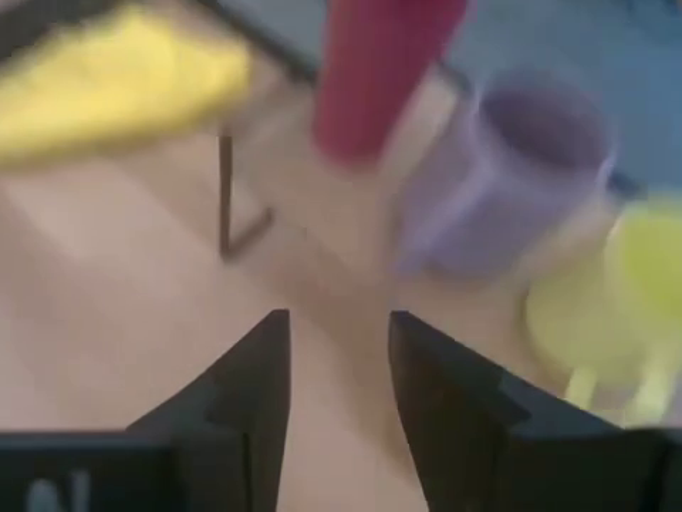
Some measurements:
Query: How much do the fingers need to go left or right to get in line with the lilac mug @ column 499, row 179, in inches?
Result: 3.2 in to the right
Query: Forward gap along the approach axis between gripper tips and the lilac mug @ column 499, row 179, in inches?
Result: approx. 4.8 in
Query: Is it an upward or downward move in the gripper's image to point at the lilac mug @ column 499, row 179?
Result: up
